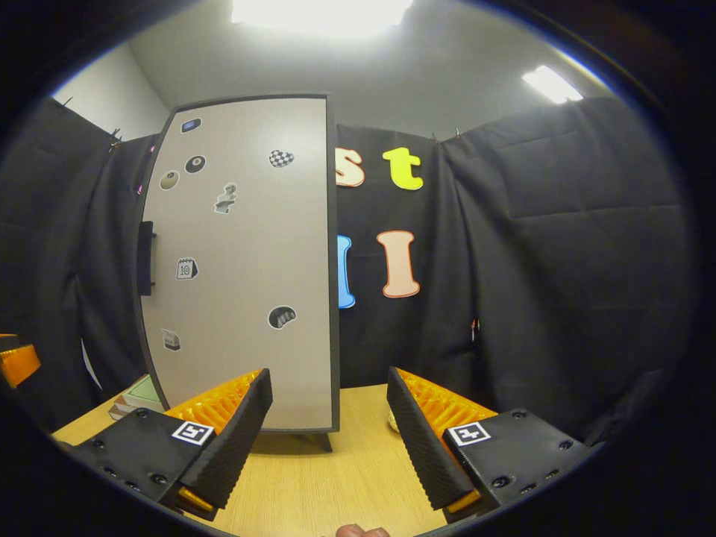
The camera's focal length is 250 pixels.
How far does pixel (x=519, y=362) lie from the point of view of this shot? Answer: 66.2 cm.
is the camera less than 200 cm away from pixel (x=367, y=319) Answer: Yep.
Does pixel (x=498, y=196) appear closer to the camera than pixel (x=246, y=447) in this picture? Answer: Nope.
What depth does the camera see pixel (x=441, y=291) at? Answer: 92.5 cm.
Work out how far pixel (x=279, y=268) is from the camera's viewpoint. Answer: 36.1 cm.
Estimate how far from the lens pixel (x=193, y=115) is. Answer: 32.2 cm.
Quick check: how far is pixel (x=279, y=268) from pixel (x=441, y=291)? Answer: 74.0 cm.
